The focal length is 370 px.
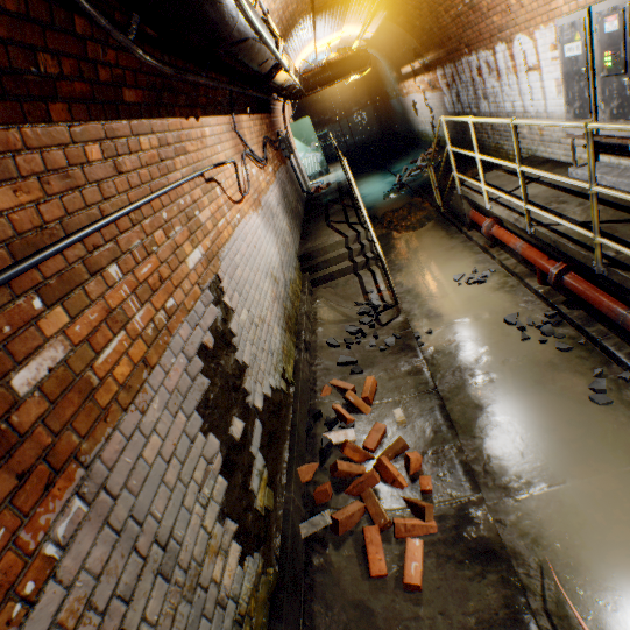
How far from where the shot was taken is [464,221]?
7.10m

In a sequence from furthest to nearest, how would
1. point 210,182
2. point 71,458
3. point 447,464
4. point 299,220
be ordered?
point 299,220 > point 210,182 > point 447,464 > point 71,458

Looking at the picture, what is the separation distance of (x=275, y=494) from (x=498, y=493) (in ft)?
5.87

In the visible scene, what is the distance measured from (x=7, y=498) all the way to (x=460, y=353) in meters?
4.32

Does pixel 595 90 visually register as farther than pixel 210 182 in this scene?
Yes

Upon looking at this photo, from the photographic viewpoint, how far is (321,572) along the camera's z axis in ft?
8.62

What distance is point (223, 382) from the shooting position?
268 centimetres

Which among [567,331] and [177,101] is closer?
[177,101]

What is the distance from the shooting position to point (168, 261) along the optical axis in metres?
2.46

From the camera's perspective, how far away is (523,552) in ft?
8.64

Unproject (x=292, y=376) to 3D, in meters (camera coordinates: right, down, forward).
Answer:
(-0.24, 0.69, 4.26)

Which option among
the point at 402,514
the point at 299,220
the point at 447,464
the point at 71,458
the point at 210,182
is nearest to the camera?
the point at 71,458

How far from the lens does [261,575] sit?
232cm

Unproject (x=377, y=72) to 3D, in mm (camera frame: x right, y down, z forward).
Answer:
(3044, -11688, 17448)

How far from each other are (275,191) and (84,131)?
5.36 meters

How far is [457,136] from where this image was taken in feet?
32.8

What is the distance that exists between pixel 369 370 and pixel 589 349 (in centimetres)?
234

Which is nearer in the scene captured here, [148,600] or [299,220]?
[148,600]

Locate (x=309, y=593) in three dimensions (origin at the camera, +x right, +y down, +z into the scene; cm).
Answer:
(-3, 183, 253)

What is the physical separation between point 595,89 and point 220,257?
460cm

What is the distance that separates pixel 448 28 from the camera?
24.4 feet

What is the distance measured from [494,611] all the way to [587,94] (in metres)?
5.19

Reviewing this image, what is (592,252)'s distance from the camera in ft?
11.4
